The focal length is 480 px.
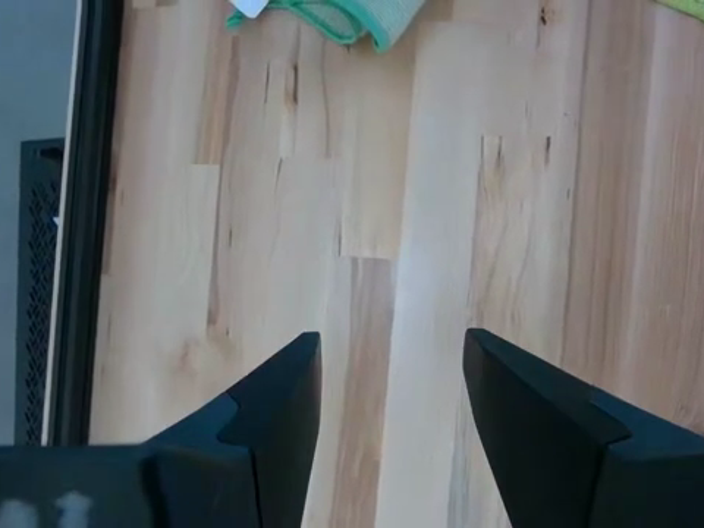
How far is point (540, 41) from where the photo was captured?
0.28m

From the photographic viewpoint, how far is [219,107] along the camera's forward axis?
0.33 m

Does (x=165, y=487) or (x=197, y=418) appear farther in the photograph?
(x=197, y=418)

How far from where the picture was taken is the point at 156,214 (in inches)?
13.54

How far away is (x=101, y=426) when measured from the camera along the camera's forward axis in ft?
1.15

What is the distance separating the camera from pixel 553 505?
6.9 cm

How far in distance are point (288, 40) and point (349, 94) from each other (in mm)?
60

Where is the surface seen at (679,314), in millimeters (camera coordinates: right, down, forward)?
(176, 27, 255)

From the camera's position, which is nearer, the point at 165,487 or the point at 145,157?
the point at 165,487

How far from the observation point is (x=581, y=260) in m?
0.27

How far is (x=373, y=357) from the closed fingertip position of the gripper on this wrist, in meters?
0.19

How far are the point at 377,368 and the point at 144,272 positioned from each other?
0.18 meters

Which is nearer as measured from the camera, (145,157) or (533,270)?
(533,270)

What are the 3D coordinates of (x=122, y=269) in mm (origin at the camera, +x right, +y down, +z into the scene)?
(-171, 4, 350)

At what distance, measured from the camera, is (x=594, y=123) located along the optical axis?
26.9 centimetres

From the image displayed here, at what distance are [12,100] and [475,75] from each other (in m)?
1.71

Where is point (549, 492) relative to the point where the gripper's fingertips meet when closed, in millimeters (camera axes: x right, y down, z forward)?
(21, 14, -40)

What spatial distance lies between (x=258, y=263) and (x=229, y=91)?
0.402 ft

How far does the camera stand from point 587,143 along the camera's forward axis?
27.0cm

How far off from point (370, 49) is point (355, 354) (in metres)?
0.20

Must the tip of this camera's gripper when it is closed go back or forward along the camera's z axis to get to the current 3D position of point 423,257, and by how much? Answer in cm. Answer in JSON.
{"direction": "forward", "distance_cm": 18.3}

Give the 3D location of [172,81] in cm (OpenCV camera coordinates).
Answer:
(-13.1, -13.3, 34.4)

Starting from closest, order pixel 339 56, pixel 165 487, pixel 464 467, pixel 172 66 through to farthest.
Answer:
pixel 165 487
pixel 464 467
pixel 339 56
pixel 172 66

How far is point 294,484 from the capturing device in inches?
3.08

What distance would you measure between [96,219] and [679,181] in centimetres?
38.0

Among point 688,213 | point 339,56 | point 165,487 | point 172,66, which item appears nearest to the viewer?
point 165,487

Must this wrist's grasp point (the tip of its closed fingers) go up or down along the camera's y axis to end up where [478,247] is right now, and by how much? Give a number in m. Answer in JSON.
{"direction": "up", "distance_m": 0.030}
